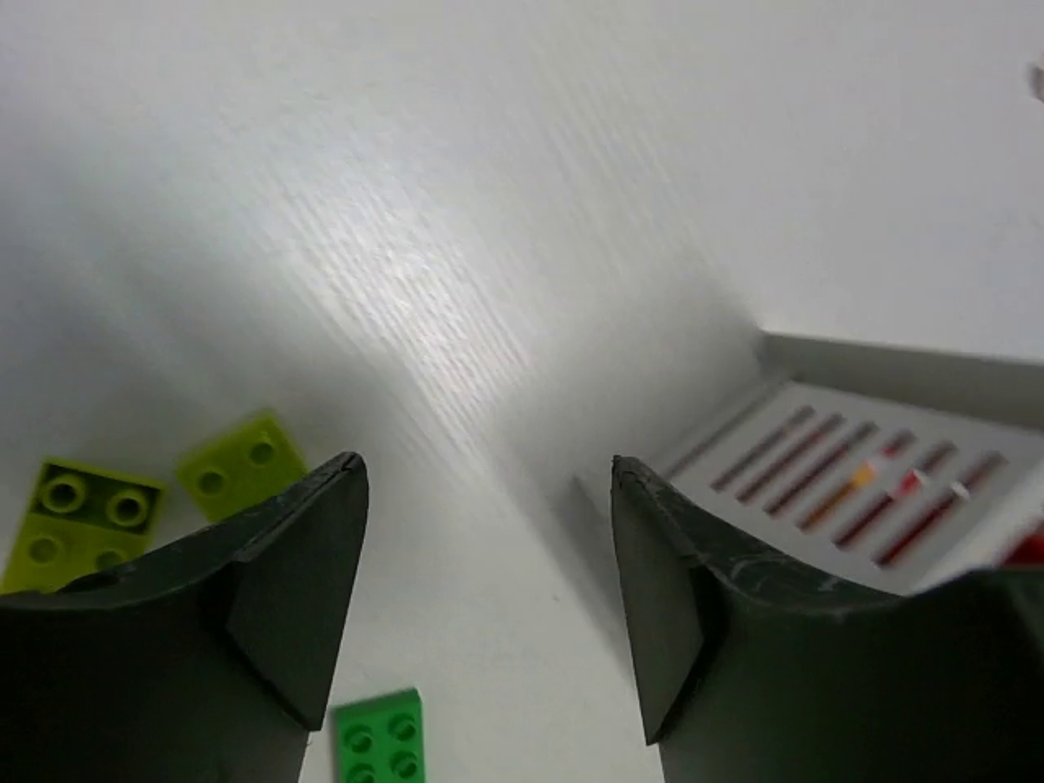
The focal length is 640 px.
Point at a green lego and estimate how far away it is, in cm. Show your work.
Location: (379, 729)
Endpoints: (336, 740), (422, 736)
Size in the image = sqrt((422 - 336)^2 + (740 - 736)^2) = 86 px
True size: about 3.1 cm
Distance = focal length * true size / size in the image = 640 * 3.1 / 86 = 23.1 cm
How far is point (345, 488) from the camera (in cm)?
13.1
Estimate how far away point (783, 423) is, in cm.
23.7
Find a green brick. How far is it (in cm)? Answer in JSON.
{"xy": [88, 521], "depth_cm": 17.7}
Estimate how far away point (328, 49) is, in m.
0.196
